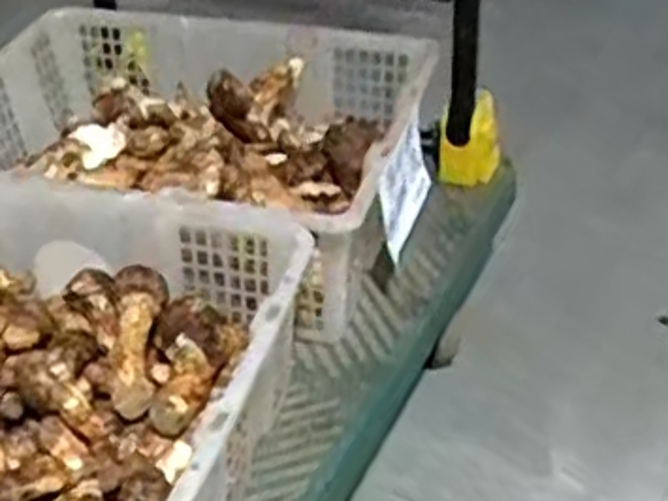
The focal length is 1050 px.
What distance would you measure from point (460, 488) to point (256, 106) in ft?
1.447

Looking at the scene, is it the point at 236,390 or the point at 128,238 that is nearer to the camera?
the point at 236,390

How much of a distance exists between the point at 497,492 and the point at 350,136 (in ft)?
1.251

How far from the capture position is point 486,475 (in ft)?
3.505

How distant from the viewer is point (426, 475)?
1.067 meters

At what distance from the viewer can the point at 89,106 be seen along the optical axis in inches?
47.05

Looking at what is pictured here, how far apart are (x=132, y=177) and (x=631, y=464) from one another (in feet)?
1.920

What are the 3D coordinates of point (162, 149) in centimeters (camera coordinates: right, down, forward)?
(-17.3, -10.2, 105.3)

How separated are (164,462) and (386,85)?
19.35 inches

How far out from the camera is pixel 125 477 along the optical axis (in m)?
0.744

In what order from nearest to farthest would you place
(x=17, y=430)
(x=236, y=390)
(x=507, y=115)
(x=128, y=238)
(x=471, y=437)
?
(x=236, y=390)
(x=17, y=430)
(x=128, y=238)
(x=471, y=437)
(x=507, y=115)

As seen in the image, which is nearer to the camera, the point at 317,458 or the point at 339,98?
the point at 317,458

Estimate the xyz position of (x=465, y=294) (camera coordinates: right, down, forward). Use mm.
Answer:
(143, 48, 1157)

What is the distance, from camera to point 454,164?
3.726ft

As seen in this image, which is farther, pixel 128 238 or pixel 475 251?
pixel 475 251

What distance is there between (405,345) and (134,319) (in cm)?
25.4

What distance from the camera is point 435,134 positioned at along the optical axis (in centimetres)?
112.5

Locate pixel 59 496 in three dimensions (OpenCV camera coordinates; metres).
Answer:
(-0.196, 0.175, 0.739)

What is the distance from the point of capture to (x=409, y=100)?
0.983 meters

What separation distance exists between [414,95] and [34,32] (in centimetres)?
43.5

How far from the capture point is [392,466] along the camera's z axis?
42.11 inches

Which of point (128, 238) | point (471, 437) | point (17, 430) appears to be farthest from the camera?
point (471, 437)

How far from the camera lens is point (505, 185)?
1.177 meters
